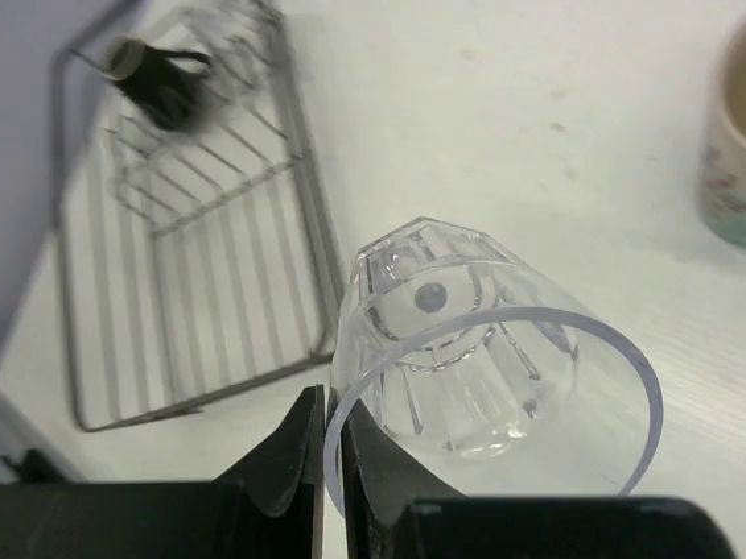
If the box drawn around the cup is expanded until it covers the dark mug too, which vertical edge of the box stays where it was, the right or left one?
Right
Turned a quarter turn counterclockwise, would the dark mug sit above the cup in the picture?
No
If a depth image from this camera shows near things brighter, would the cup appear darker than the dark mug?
No
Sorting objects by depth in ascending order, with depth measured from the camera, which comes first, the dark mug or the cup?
The cup
